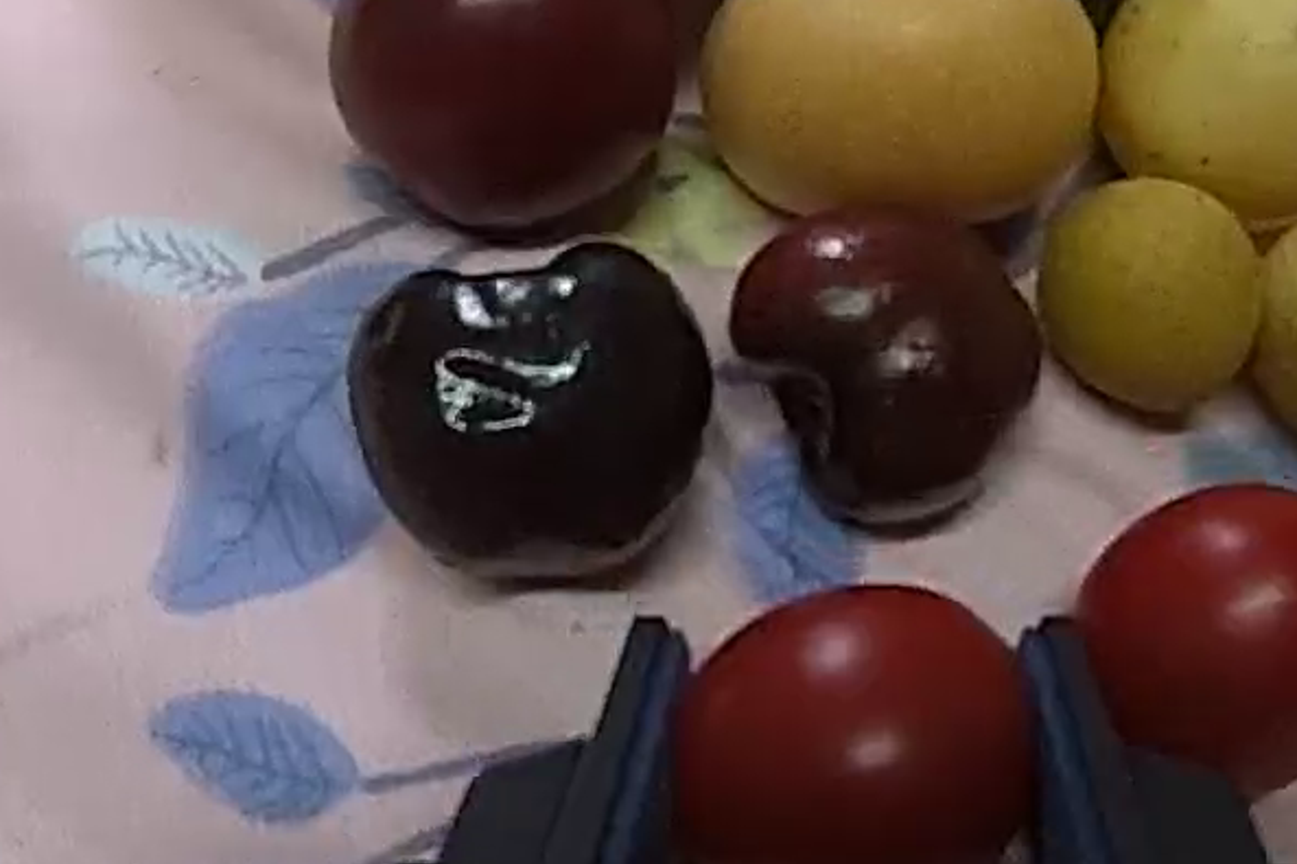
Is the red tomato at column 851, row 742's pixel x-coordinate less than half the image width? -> no
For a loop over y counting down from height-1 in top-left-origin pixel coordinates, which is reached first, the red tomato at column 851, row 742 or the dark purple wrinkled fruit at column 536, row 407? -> the red tomato
